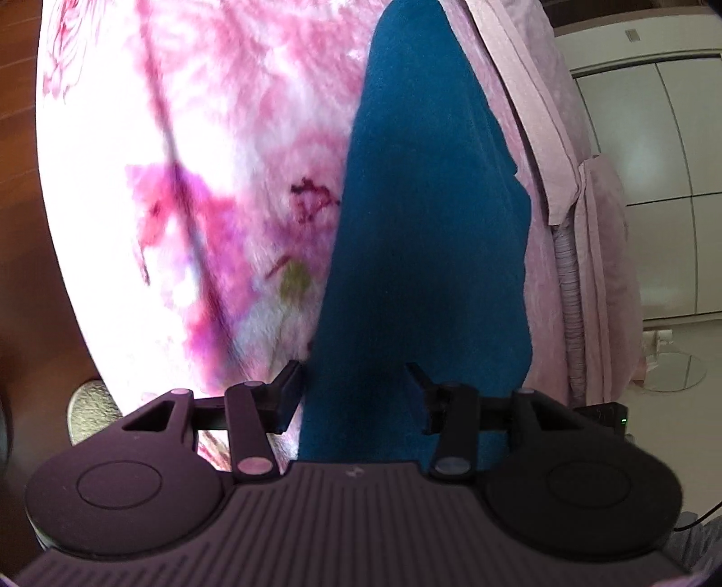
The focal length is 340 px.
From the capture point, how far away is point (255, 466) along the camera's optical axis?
6.0cm

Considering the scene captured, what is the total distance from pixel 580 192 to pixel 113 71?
822 millimetres

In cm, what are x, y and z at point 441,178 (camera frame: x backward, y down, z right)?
(-21.6, -7.7, 5.8)

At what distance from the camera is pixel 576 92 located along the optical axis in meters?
0.626

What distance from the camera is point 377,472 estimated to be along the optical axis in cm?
6.0

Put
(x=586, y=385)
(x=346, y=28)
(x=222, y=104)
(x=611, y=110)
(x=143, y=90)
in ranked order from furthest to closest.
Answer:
(x=611, y=110) > (x=586, y=385) > (x=346, y=28) > (x=222, y=104) > (x=143, y=90)

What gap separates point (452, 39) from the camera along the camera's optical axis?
275 mm

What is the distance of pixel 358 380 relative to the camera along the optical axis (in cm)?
15.9

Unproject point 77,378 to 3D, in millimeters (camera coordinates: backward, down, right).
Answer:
(-435, 151, -488)

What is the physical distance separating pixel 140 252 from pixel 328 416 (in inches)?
4.36

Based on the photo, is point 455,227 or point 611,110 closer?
point 455,227

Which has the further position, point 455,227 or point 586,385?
point 586,385

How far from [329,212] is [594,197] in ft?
2.457

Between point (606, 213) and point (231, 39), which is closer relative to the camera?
point (231, 39)

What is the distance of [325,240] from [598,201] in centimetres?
77.4

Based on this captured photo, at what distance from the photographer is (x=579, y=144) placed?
606mm

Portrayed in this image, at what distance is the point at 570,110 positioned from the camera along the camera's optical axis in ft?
1.922

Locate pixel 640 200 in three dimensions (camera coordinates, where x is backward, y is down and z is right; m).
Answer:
(-1.493, -0.569, 1.771)

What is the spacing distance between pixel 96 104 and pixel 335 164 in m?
0.135

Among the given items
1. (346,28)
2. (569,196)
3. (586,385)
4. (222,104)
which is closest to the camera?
(222,104)

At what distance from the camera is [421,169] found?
0.674 feet

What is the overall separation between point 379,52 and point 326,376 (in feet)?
0.776

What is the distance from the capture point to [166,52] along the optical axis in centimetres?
11.2
